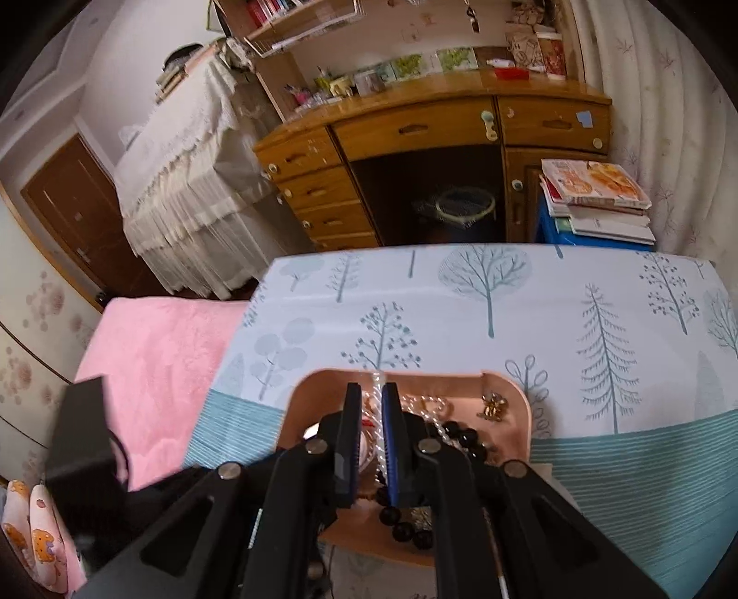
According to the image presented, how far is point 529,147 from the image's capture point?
23.19 inches

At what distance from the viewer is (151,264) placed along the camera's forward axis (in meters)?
1.682

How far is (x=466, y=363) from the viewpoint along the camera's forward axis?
0.741ft

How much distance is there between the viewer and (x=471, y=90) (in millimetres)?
515

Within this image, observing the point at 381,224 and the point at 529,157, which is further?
the point at 381,224

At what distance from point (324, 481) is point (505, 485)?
5.2 cm

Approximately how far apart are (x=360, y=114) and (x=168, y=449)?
998 mm

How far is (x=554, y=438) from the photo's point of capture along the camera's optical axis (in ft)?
0.535

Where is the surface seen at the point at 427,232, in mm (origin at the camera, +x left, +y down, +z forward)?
(-244, -361, 1151)

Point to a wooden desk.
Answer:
(415, 152)

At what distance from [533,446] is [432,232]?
1069mm

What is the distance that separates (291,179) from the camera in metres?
0.939

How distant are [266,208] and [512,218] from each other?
0.973 meters

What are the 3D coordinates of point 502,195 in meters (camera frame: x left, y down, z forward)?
(-0.529, -0.487, 0.963)

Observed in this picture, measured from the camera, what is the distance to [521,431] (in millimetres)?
154

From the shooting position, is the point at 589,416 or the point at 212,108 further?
the point at 212,108

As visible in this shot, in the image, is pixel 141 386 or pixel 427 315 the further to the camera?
pixel 141 386

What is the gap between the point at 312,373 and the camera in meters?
0.217
